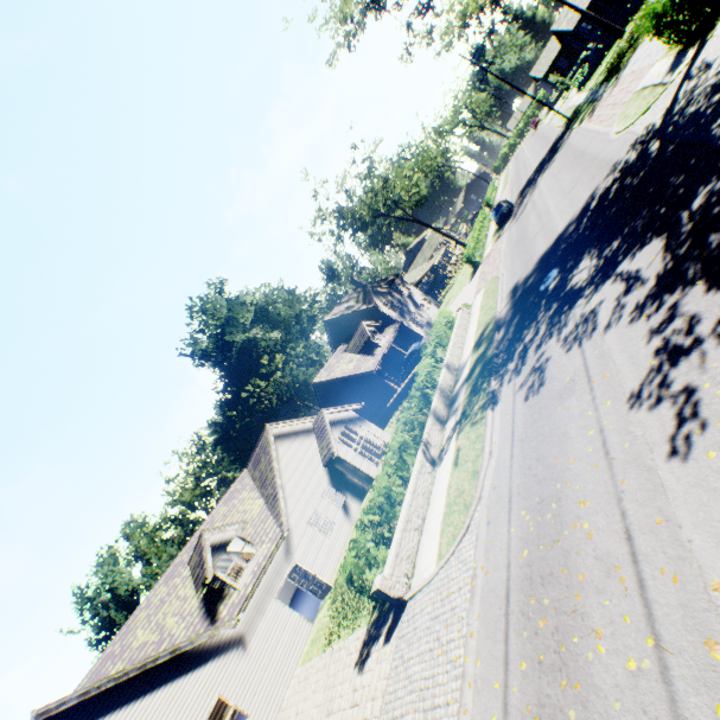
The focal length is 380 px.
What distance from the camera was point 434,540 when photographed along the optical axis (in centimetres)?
1122

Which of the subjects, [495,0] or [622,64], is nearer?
[622,64]

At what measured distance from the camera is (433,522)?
12016mm

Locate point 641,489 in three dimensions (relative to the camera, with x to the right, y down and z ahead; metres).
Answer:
(4.27, 1.96, 5.87)

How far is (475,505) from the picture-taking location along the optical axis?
10.2 meters

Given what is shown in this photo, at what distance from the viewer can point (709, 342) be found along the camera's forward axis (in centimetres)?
626

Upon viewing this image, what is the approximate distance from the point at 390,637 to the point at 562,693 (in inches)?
255

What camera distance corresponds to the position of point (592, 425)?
777 cm

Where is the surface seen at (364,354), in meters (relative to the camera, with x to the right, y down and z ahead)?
(0.45, -0.61, 38.13)

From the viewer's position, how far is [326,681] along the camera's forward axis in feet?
42.3

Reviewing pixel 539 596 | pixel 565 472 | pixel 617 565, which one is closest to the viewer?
pixel 617 565

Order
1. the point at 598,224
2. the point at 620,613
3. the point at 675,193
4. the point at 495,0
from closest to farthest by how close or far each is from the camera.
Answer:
the point at 620,613
the point at 675,193
the point at 598,224
the point at 495,0

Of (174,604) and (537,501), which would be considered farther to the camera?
(174,604)

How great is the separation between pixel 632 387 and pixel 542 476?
2558 millimetres

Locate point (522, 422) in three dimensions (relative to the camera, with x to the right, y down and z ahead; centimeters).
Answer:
(450, 174, 1062)

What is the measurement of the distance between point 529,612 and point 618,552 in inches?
75.6

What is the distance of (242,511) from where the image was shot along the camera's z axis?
77.4ft

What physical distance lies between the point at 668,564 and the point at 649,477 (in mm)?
1351

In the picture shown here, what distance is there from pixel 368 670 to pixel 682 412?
403 inches

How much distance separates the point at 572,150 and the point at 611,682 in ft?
103

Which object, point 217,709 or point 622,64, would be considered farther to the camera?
point 622,64

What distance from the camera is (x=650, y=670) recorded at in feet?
14.4

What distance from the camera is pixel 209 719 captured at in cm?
1673
